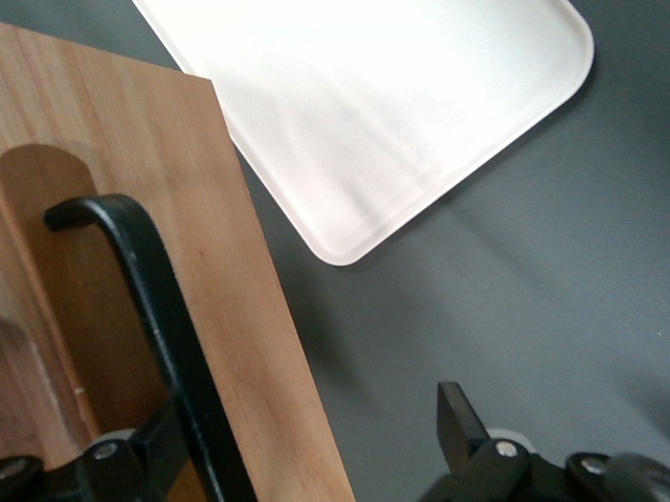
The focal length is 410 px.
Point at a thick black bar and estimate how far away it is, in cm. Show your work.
Location: (129, 229)
Opposite edges: (84, 198), (245, 469)
Size in the image = sqrt((245 - 84)^2 + (469 - 198)^2) = 315 px
Physical size: about 9.5 cm
Distance from the camera = focal length * physical size / size in the image = 410 * 9.5 / 315 = 12.4 cm
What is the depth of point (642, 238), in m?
0.282
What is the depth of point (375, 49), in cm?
32.9
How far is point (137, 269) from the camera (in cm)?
11.3
